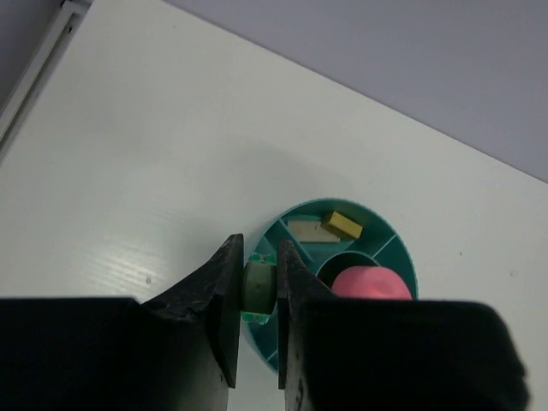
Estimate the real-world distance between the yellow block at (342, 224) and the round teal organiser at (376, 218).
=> Estimated: 0.034 m.
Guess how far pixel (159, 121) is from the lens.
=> Approximately 0.341 m.
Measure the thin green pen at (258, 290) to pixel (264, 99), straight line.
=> roughly 0.301 m
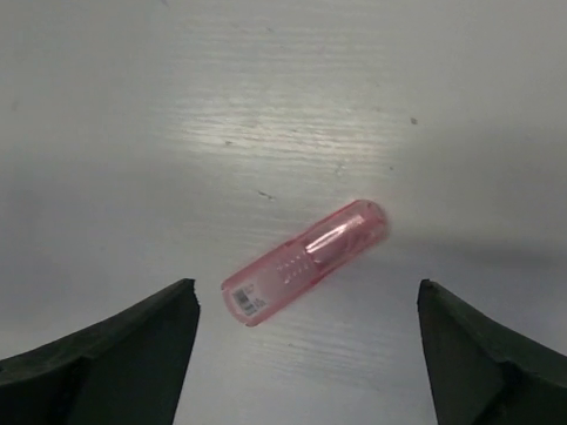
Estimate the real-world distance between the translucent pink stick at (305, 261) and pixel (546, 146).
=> Estimated: 0.116 m.
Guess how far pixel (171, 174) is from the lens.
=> Approximately 0.235 m.
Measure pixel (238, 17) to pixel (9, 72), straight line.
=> roughly 0.127 m
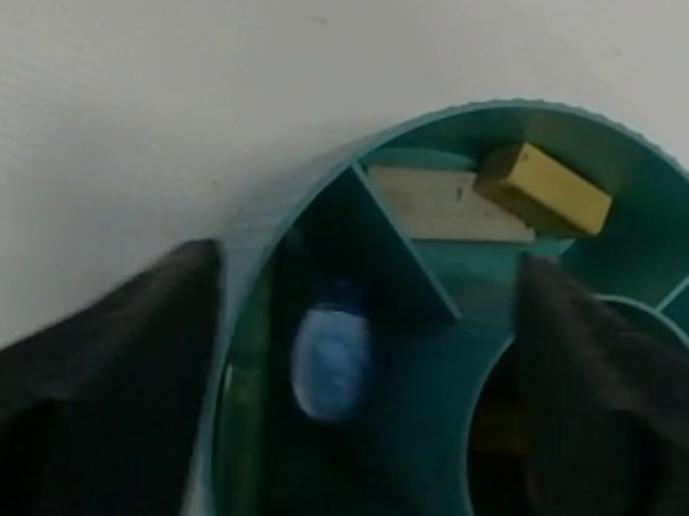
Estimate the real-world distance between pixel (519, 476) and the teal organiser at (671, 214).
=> Estimated: 0.093 m.
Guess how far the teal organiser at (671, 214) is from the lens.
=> Approximately 0.232 m.
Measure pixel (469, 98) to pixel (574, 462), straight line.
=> roughly 0.219 m
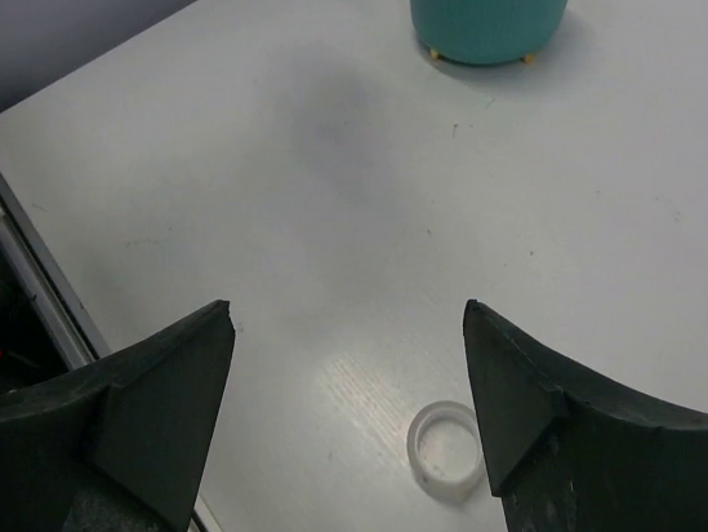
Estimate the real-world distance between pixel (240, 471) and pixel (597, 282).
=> Estimated: 0.274 m.
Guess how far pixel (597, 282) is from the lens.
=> Approximately 0.356 m.
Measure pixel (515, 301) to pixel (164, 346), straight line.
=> roughly 0.293 m
